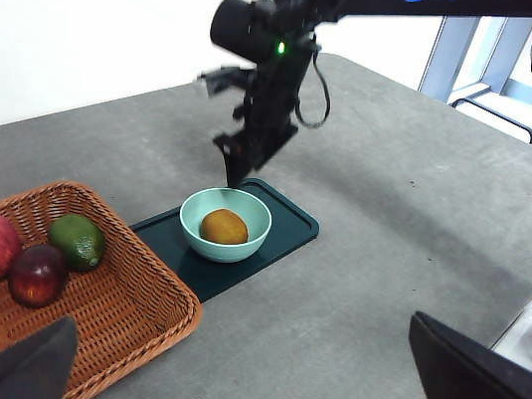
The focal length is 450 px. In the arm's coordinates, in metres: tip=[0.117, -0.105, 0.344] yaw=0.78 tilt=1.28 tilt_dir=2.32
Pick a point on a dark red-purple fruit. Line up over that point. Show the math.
Dark red-purple fruit: at (36, 277)
Spot straight below the gripper: below the image
Error right in the image ≈ -0.199 m
Error up in the image ≈ 0.263 m
Image right, in the arm's axes = (cos(yaw), sin(yaw)) = (cos(0.78), sin(0.78)) = (0.711, 0.703)
Image up, in the arm's axes = (-sin(yaw), cos(yaw)) = (-0.703, 0.711)
Move = error right × image right + error up × image up = -0.199 × (0.711, 0.703) + 0.263 × (-0.703, 0.711) = (-0.326, 0.047) m
New position = tip + move = (0.117, -0.105) + (-0.326, 0.047) = (-0.209, -0.058) m
Length of the move = √((-0.326)² + 0.047²) = 0.329 m
Already lined up (within 0.02 m)? 0.329 ≥ 0.02, so no
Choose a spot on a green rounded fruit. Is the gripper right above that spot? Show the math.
Green rounded fruit: at (78, 242)
Spot straight below the gripper: below the image
Error right in the image ≈ -0.172 m
Error up in the image ≈ 0.319 m
Image right, in the arm's axes = (cos(yaw), sin(yaw)) = (cos(0.78), sin(0.78)) = (0.711, 0.703)
Image up, in the arm's axes = (-sin(yaw), cos(yaw)) = (-0.703, 0.711)
Move = error right × image right + error up × image up = -0.172 × (0.711, 0.703) + 0.319 × (-0.703, 0.711) = (-0.347, 0.106) m
New position = tip + move = (0.117, -0.105) + (-0.347, 0.106) = (-0.230, 0.001) m
Length of the move = √((-0.347)² + 0.106²) = 0.363 m
Lined up (within 0.02 m)? 0.363 ≥ 0.02, so no
